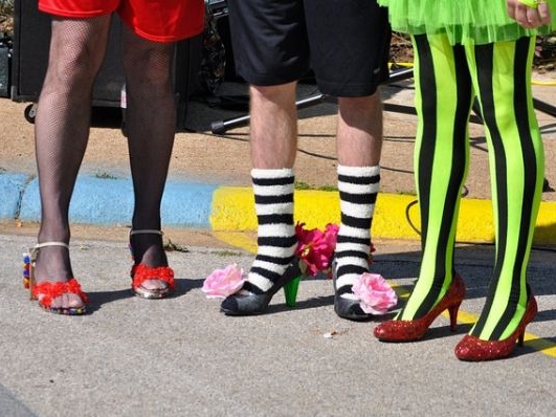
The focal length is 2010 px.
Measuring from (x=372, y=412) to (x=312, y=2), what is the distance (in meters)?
1.54

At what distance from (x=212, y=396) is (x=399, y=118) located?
237 inches

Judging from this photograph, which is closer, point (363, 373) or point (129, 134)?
point (363, 373)

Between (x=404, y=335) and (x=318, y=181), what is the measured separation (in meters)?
3.24

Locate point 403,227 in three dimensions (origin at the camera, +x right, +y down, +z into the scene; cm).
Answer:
(54, 8, 867)

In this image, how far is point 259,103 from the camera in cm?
666

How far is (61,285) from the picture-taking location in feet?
21.9

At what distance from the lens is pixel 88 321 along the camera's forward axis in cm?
655

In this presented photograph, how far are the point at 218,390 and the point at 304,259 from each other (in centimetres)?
131

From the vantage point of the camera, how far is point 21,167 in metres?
9.44

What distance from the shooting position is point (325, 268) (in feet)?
22.6

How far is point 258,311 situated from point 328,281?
0.79 m

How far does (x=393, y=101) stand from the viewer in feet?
39.3

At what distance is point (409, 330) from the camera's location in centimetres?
632

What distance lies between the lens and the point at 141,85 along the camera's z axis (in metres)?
6.92

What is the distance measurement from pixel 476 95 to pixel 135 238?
1.59 m

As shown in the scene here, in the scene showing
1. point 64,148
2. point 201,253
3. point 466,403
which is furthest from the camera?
point 201,253

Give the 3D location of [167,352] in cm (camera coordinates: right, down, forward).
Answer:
(-34, 44, 609)

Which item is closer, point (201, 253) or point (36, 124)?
point (36, 124)

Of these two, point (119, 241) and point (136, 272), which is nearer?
point (136, 272)

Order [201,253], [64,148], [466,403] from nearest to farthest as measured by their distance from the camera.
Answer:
[466,403] < [64,148] < [201,253]

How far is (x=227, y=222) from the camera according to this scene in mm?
8736

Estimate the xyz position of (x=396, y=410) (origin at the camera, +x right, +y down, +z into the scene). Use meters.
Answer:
(0.32, 0.55, 5.44)
